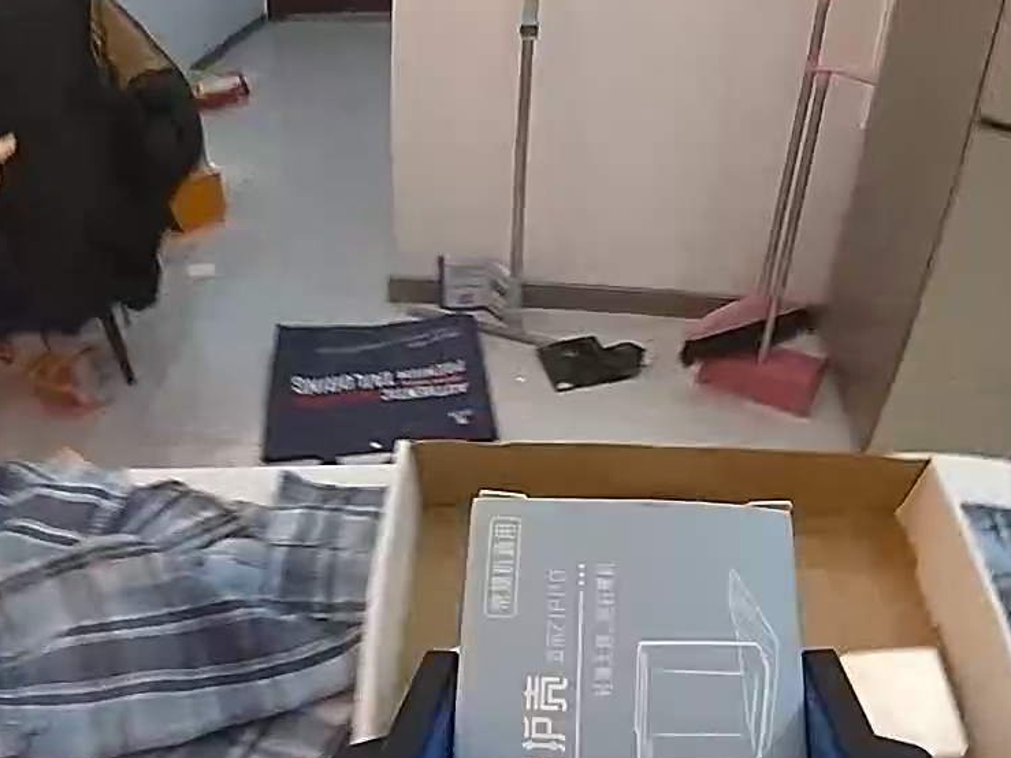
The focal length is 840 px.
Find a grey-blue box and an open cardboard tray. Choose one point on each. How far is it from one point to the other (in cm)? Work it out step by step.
Grey-blue box: at (632, 708), depth ≈ 10.2 cm
Open cardboard tray: at (961, 542), depth ≈ 34.2 cm
Gap in the image plane ≈ 14.2 cm
Depth gap = 34.2 − 10.2 = 24.0 cm
Total distance = √(gap in the image plane² + depth gap²) = √(14.2² + 24.0²) = 27.9 cm
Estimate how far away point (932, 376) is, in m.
1.396
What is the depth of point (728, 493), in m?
0.375
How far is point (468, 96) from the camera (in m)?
1.494
